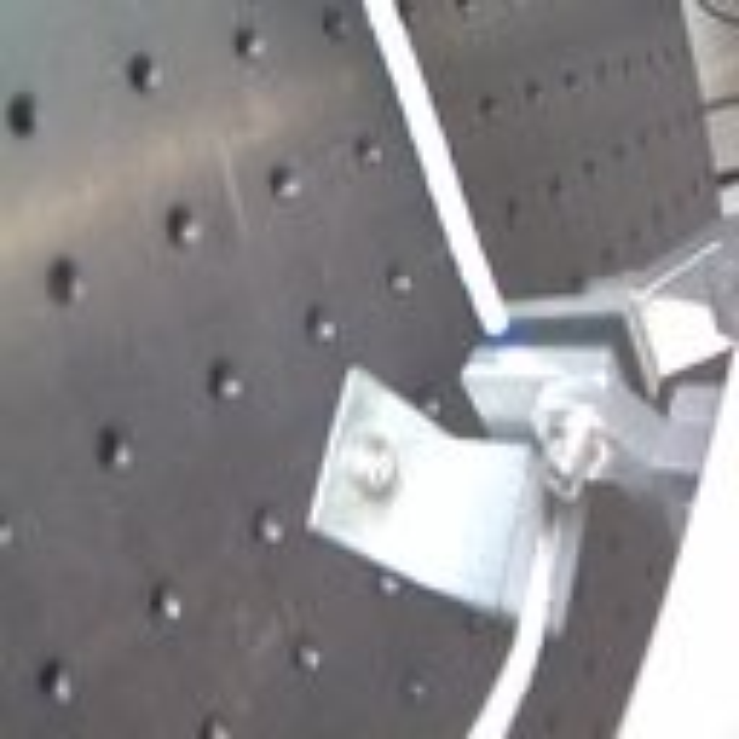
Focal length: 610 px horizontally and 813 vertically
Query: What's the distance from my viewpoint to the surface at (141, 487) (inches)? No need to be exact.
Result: Its depth is about 4in.
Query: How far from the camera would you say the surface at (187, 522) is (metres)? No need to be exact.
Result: 0.11m or so.
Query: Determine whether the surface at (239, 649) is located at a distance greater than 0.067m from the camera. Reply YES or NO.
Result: YES
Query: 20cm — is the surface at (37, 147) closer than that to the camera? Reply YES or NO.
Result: YES
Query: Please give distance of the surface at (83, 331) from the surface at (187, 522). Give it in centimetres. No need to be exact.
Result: About 3cm, straight-line.
